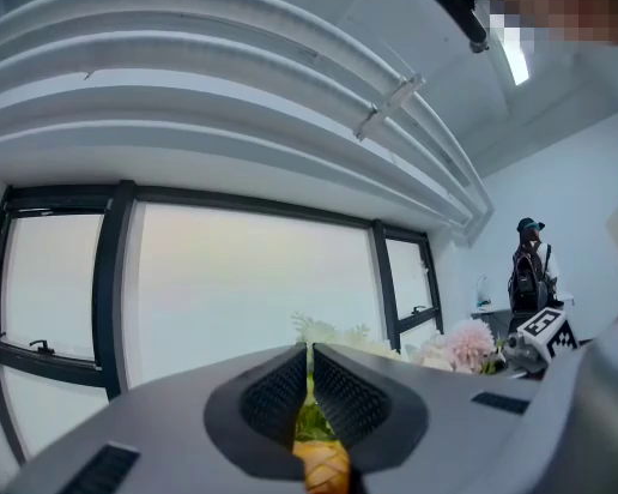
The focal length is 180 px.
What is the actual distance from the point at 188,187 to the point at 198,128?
0.300 metres

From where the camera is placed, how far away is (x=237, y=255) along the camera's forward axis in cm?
92.7

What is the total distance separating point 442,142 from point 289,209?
105.2 cm

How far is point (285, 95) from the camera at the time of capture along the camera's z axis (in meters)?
0.618

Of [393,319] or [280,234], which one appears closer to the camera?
[280,234]

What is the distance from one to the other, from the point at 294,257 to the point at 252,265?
0.861 ft

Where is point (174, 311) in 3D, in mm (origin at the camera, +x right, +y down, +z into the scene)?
(-630, 296, 697)

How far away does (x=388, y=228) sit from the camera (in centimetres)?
152.5

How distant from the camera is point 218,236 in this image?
904 mm

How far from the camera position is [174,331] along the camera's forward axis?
66.9 cm

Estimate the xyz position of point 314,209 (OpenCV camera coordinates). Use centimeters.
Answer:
(3.6, -25.1, 118.5)

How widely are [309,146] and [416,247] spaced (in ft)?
5.137

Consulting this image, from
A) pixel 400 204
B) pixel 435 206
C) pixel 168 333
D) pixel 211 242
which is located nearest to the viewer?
pixel 168 333

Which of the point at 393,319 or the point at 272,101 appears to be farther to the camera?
the point at 393,319

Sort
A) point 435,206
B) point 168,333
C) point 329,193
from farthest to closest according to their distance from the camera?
1. point 435,206
2. point 329,193
3. point 168,333

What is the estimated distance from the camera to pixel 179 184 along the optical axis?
29.92 inches

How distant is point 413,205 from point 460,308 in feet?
3.960

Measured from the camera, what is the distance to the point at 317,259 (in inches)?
46.23

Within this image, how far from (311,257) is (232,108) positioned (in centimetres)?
91.9

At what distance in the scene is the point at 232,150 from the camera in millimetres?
684

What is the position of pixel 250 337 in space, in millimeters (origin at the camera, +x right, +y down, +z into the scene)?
(-295, 460, 833)

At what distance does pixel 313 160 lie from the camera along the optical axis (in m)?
0.924

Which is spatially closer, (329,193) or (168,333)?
(168,333)
